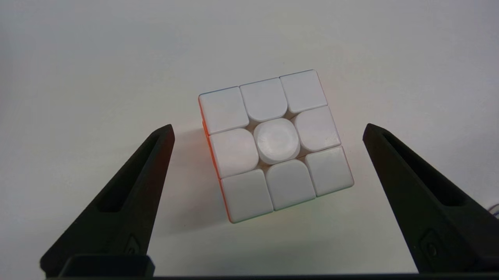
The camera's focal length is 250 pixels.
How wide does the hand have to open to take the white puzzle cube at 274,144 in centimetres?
5.5 centimeters
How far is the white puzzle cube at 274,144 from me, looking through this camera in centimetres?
10.6 centimeters
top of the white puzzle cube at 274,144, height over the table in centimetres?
5.7 centimeters
